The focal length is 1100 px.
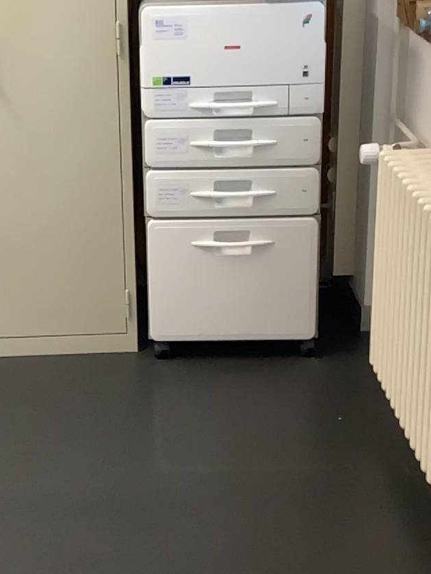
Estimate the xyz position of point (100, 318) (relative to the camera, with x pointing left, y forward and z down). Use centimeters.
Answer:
(34, 328, 9)

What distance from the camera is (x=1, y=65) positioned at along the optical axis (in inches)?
116

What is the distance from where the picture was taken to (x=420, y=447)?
2.52 meters

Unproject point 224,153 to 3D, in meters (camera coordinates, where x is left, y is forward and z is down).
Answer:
(-0.02, 3.03, -0.37)

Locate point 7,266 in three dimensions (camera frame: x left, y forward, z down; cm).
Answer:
(61, 319, -6)

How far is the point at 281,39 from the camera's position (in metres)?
2.91

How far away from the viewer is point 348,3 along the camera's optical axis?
10.4ft

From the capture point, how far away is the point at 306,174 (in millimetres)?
3059

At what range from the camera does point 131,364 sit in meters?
3.24

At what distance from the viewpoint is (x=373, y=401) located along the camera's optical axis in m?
3.05

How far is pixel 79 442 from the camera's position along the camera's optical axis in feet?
9.35

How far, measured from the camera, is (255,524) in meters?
2.53
